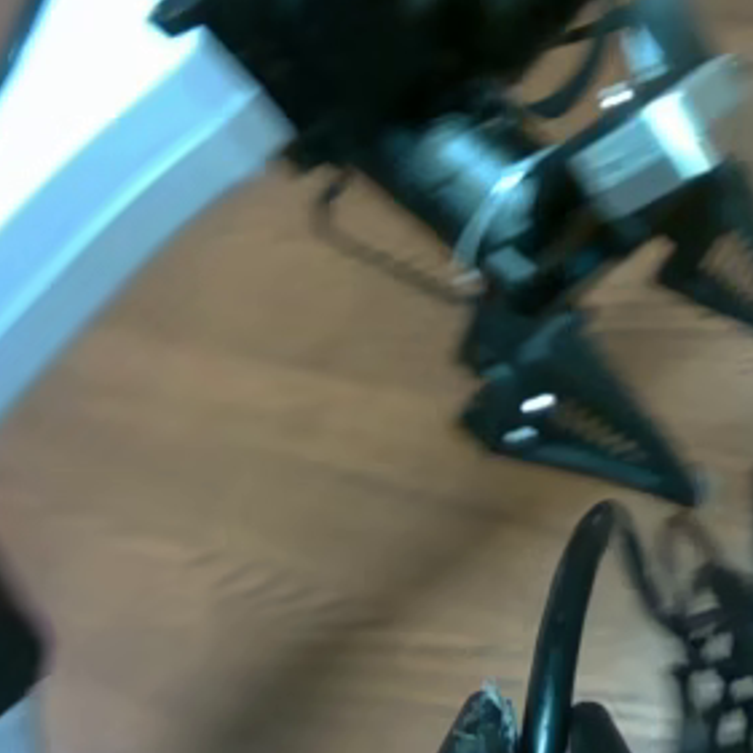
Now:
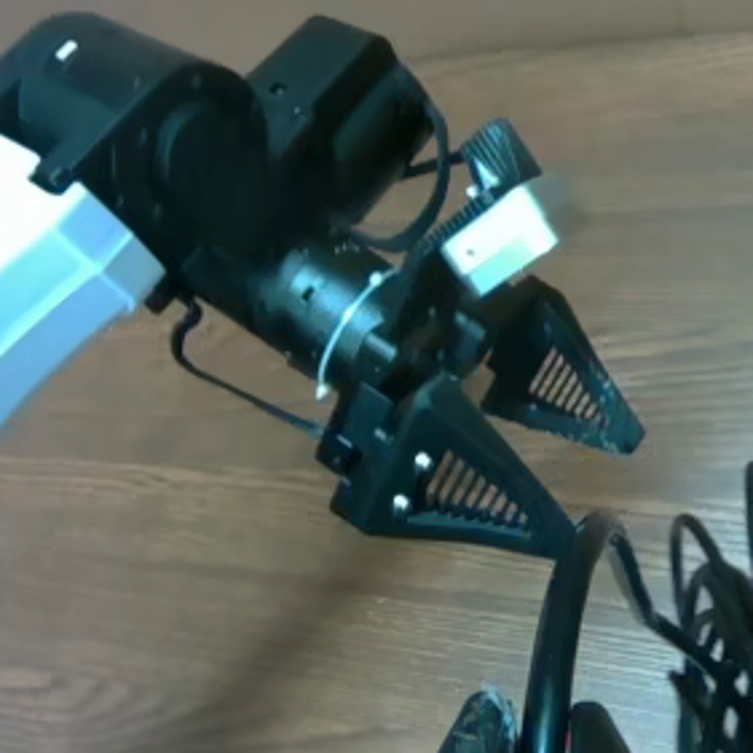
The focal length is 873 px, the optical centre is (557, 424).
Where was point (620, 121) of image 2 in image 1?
out of view
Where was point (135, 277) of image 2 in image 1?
moved
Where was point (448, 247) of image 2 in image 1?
moved
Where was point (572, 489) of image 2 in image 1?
[710, 449]
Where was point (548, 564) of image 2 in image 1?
[679, 519]
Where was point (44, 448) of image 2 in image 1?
[220, 346]
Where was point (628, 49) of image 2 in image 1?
out of view
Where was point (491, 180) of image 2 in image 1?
moved
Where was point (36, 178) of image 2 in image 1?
moved
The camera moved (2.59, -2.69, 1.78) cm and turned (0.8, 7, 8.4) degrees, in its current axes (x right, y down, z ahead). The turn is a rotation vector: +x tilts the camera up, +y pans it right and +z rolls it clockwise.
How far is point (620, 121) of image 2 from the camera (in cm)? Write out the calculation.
Same point in image 1: out of view, so can't triangulate
Estimated depth ≈ 67.0 cm
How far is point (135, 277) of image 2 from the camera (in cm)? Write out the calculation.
Same point in image 1: it moved, so can't triangulate
Estimated depth ≈ 28.0 cm
